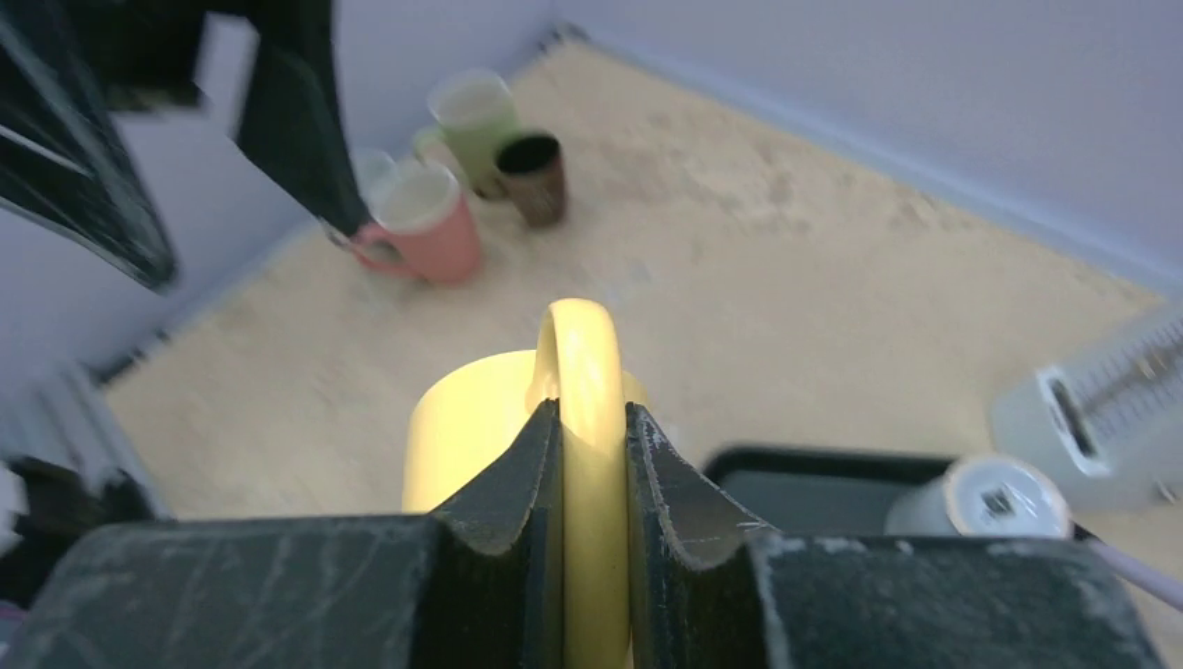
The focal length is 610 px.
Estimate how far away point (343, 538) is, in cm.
3.5
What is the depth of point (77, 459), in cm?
57.9
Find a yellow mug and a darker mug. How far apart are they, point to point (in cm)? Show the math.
Yellow mug: pixel (475, 410), depth: about 16.5 cm
Darker mug: pixel (532, 177), depth: about 56.9 cm
Gap in the image plane: about 17.6 cm
Depth gap = 56.9 - 16.5 = 40.4 cm
Distance = sqrt(gap in the image plane^2 + depth gap^2) = sqrt(17.6^2 + 40.4^2) = 44.1 cm
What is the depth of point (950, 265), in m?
0.55
